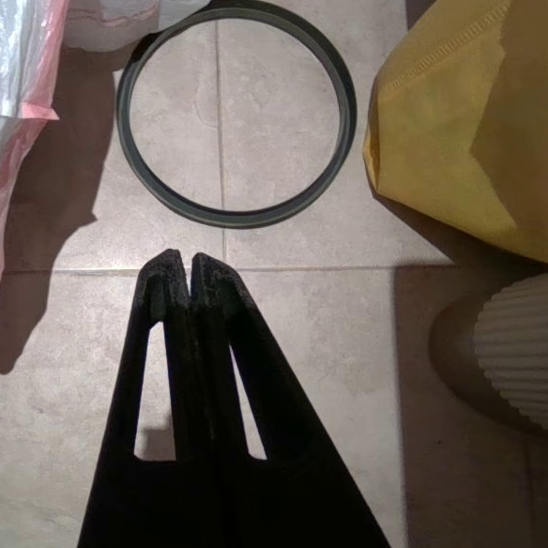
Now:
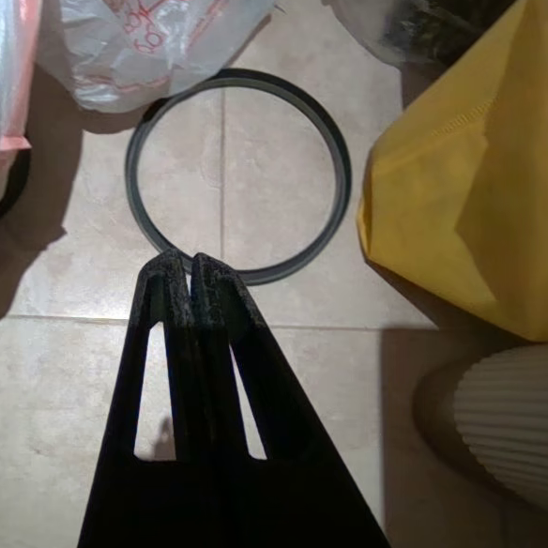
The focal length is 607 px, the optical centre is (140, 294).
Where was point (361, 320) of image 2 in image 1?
[372, 258]
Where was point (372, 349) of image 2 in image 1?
[385, 288]
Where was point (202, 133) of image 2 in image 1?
[195, 70]
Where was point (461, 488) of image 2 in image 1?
[482, 427]
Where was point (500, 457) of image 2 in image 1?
[525, 389]
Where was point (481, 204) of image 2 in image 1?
[499, 120]
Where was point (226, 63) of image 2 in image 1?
out of view
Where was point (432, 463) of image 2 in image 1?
[450, 403]
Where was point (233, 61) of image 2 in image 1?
out of view
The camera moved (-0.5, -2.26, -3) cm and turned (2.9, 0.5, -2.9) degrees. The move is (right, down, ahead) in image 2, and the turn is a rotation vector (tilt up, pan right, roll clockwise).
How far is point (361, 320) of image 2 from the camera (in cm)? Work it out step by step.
Match in image 1: (372, 258)
Lens distortion: small
Without the rotation = (372, 258) rotated by (-2.9, -0.5, 2.9) degrees = (366, 300)
Disparity in y = 300 - 320 = -20 px
Pixels from centre = 300 - 294 = 6 px
Depth = (focal length · move down - pixels from centre · move ahead) / disparity = (607 · (-2.26) - 6 · (-3)) / (-20) = (-1371.82 - (-18)) / (-20) = -1353.82 / (-20) = 67.7 cm
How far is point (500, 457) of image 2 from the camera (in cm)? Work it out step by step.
Match in image 1: (525, 389)
Lens distortion: too large to triangulate
Estimated depth ≈ 51.3 cm
